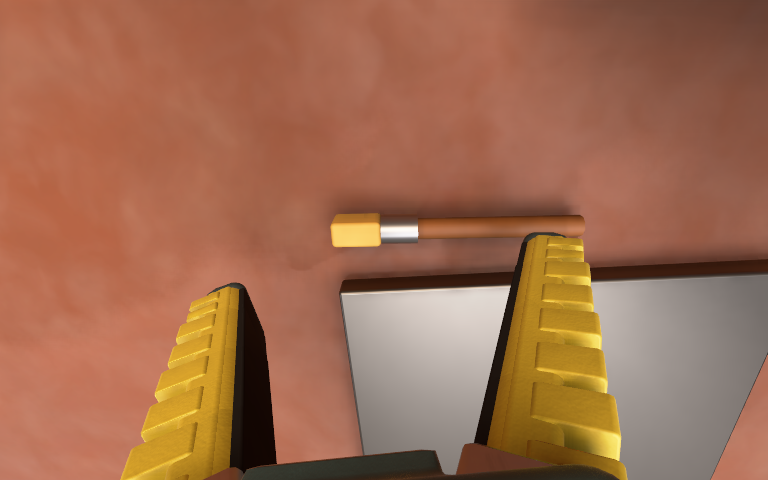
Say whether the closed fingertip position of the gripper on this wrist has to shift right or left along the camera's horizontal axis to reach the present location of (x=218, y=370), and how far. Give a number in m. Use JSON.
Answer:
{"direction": "left", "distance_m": 0.043}

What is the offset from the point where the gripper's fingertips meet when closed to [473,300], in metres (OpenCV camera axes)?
(0.045, 0.010, 0.033)

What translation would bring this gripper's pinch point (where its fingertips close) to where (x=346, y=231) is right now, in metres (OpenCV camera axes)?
(-0.017, -0.024, 0.018)

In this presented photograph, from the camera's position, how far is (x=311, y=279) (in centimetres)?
18.7

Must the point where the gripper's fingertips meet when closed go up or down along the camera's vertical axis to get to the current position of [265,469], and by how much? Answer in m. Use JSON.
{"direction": "down", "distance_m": 0.017}

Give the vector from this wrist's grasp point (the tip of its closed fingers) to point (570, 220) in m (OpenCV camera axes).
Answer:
(0.084, -0.029, 0.017)

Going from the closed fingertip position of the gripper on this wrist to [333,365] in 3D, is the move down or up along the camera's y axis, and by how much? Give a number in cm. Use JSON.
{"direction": "down", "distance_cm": 5.6}

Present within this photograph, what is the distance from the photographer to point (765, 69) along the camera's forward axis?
140 millimetres

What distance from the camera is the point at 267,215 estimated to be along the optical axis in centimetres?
17.3

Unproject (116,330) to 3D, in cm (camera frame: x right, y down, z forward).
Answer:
(-15.9, 5.4, 20.6)

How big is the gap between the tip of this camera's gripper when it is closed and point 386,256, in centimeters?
4.3

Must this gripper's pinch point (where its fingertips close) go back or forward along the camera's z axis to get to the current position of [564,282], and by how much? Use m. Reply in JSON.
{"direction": "back", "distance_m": 0.042}

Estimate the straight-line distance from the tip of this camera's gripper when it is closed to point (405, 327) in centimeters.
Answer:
5.0

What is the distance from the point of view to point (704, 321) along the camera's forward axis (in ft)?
0.56

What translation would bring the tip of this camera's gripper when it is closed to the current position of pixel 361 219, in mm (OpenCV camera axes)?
(-10, -30, 21)

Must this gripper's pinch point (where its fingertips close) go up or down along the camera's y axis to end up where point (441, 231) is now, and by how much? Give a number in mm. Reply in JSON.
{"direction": "up", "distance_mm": 24}

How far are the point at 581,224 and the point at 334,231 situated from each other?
0.11 meters

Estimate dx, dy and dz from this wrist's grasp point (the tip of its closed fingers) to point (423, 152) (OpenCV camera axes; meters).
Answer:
(0.018, -0.060, 0.019)
